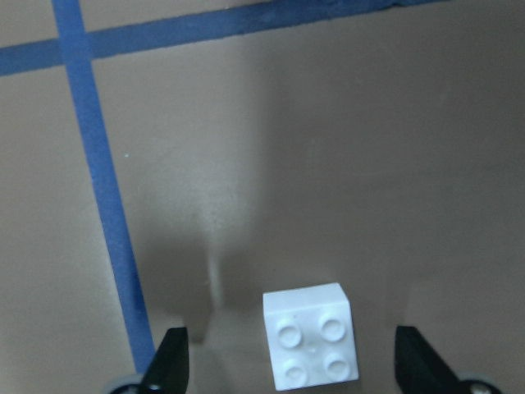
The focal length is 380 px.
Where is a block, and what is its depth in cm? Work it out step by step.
Position in the image: (312, 347)
Edge pixels: (268, 343), (354, 330)
Size in pixels = sqrt((354 - 268)^2 + (343 - 330)^2) = 87 px
Real size ≈ 3.3 cm
Distance = focal length * real size / size in pixels = 380 * 3.3 / 87 = 14.4 cm
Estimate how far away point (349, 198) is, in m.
0.15
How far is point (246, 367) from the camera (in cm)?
16.6
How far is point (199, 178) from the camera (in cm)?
15.3
